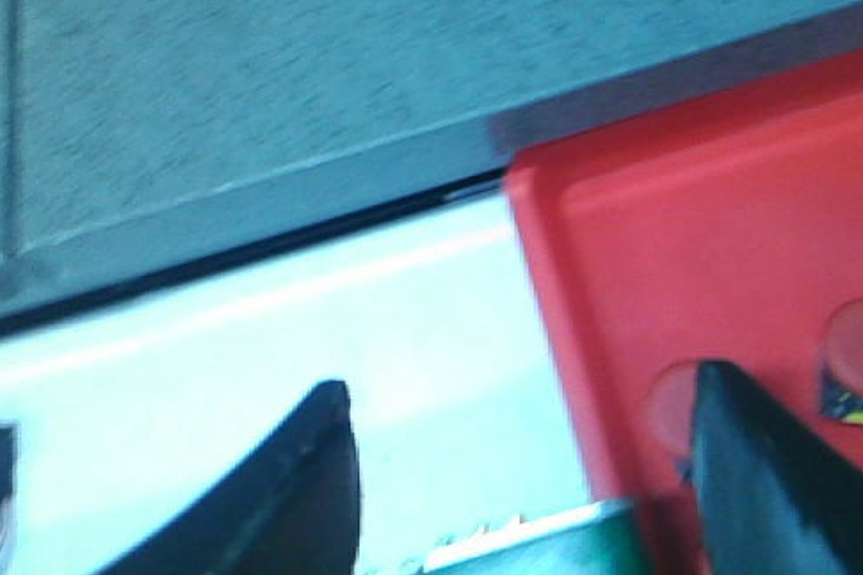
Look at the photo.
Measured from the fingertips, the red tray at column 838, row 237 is 331 millimetres away.
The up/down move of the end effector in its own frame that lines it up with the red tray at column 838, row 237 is 91 millimetres down.
